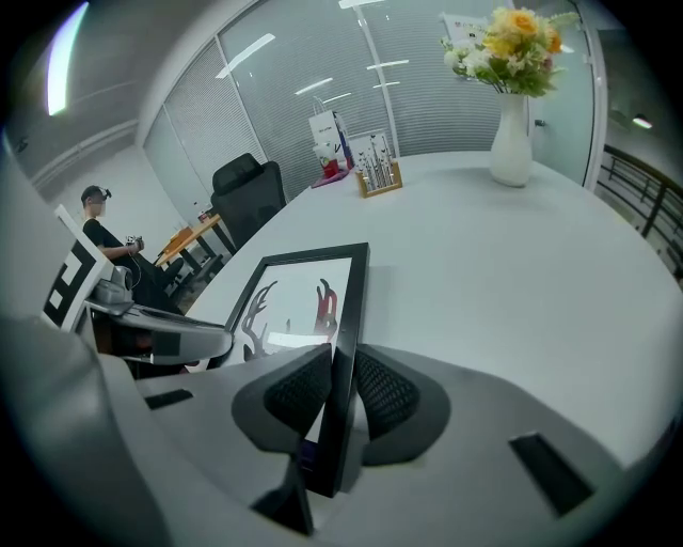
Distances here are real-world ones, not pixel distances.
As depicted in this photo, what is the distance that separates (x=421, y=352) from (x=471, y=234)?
166 mm

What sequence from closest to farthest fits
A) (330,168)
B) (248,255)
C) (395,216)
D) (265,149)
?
1. (395,216)
2. (248,255)
3. (330,168)
4. (265,149)

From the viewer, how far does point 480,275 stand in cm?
13.2

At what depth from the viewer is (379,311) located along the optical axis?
0.463ft

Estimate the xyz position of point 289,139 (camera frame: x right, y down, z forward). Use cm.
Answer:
(-44.8, -105.4, 107.2)

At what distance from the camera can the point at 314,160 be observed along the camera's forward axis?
117.9 centimetres

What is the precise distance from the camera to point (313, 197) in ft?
1.633

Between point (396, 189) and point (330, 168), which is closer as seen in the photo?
point (396, 189)

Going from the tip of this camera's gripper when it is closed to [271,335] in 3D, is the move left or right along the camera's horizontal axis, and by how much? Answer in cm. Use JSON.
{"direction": "left", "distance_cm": 5.9}

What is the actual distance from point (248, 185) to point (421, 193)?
1.021 meters

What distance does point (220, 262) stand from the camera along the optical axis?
0.766 meters

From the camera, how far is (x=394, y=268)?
0.571 ft

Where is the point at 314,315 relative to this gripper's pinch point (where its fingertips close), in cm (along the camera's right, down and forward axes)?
(-1.9, -1.2, 2.6)

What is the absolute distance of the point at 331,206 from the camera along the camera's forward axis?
1.229 ft

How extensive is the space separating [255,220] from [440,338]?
3.686 feet

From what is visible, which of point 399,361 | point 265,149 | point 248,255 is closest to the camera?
point 399,361

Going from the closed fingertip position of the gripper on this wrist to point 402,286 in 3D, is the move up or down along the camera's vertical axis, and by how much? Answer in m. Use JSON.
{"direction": "up", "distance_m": 0.034}

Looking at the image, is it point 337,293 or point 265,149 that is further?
point 265,149

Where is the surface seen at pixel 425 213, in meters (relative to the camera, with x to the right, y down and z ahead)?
(0.133, -0.090, 0.240)

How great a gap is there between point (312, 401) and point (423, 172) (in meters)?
0.545

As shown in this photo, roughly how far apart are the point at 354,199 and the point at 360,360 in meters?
0.352

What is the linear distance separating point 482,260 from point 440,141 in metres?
1.245

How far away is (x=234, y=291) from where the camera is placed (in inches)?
9.22

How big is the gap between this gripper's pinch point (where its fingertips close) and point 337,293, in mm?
44

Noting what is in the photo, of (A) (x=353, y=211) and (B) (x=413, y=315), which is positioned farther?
(A) (x=353, y=211)

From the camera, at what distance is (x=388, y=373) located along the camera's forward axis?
7.2cm

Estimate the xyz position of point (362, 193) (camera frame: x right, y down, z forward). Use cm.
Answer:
(4.2, -17.4, 35.6)
